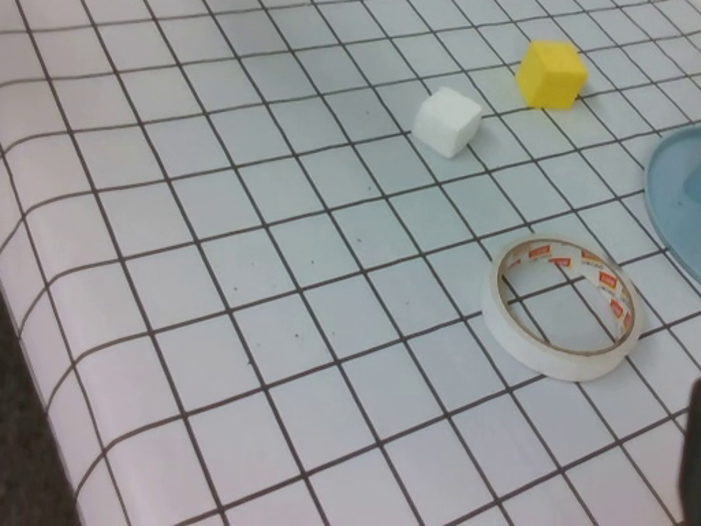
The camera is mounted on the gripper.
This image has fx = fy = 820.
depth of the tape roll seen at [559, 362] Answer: I'd estimate 0.428 m.
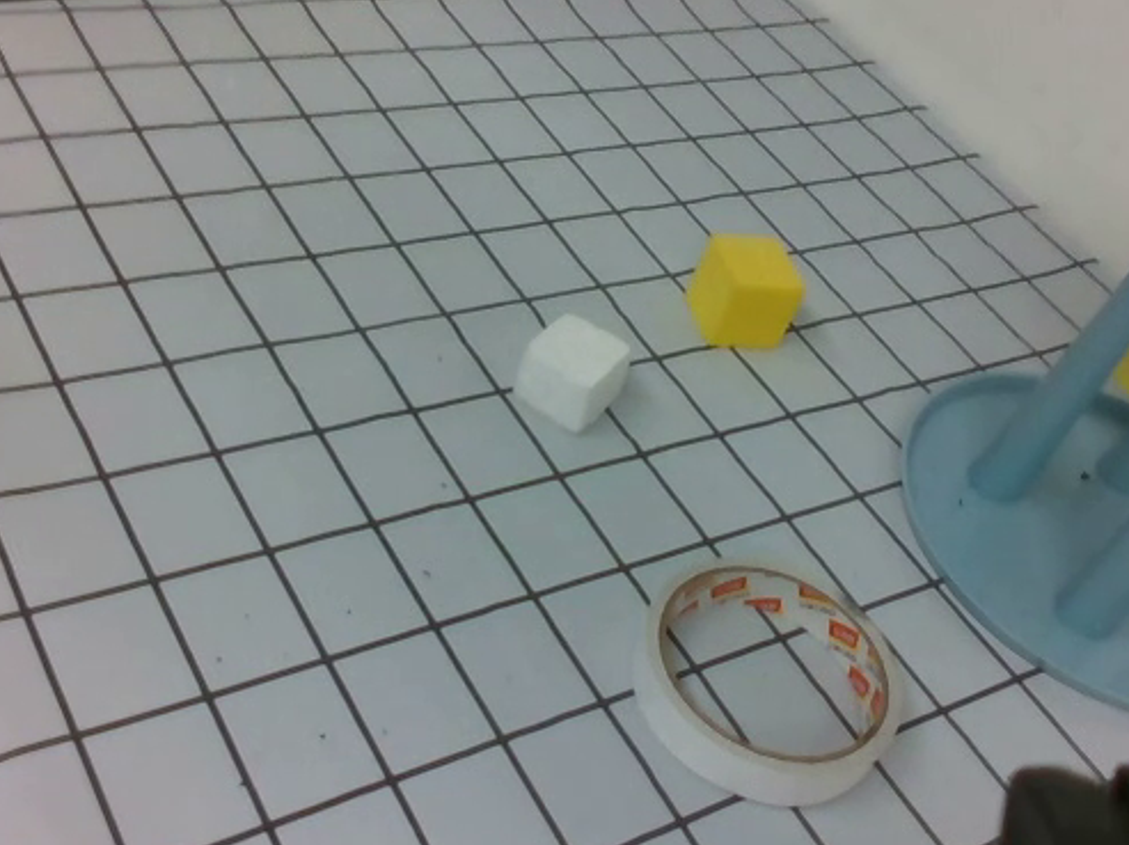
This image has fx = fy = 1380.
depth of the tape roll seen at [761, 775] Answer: I'd estimate 0.432 m.
